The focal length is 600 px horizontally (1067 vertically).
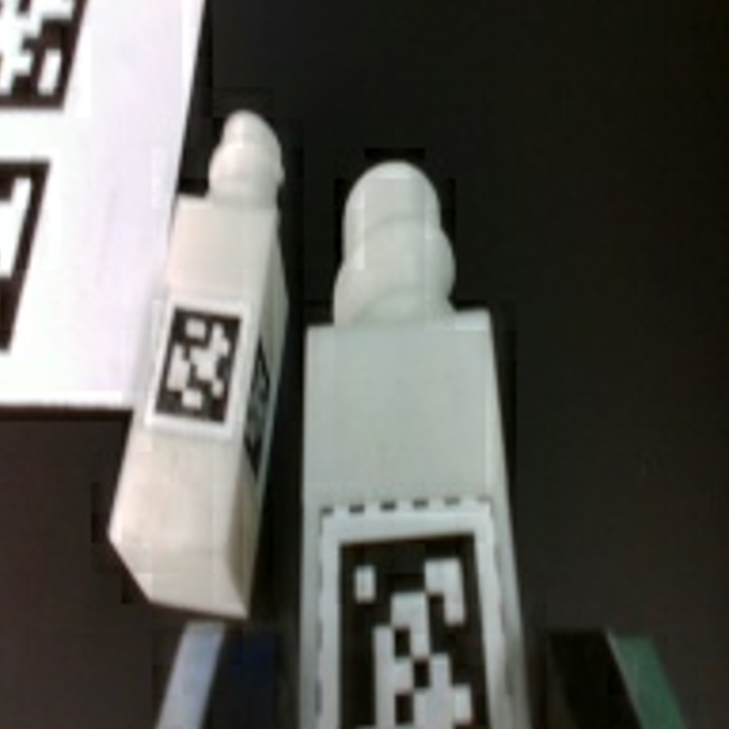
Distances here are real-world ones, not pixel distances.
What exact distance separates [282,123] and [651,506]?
0.479 ft

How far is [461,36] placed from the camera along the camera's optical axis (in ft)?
0.770

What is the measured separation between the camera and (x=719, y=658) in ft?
0.549

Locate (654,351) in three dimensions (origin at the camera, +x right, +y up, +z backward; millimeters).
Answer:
(94, 2, -194)

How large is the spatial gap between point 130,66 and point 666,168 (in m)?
0.201

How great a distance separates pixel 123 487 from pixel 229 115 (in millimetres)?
101

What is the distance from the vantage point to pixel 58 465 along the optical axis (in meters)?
0.190

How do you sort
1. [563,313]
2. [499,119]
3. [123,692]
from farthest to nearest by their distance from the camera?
[499,119] → [563,313] → [123,692]

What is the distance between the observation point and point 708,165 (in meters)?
0.214

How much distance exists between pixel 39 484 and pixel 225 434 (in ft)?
0.236

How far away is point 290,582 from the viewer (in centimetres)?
17.7

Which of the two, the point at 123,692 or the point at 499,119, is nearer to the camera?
the point at 123,692

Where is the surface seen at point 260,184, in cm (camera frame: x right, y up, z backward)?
(-3.3, 3.2, -18.9)

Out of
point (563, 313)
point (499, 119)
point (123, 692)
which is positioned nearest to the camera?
point (123, 692)

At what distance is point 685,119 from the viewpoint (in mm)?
220

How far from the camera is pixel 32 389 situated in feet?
0.646

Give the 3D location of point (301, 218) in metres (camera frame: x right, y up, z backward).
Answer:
(-0.022, 0.029, -0.213)

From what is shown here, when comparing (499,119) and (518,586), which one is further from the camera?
(499,119)

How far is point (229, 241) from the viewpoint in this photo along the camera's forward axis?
0.572 ft

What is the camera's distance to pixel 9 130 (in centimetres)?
22.9

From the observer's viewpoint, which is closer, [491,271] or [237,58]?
[491,271]

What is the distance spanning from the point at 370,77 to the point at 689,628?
5.91 inches

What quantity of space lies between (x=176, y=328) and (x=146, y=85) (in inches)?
3.54
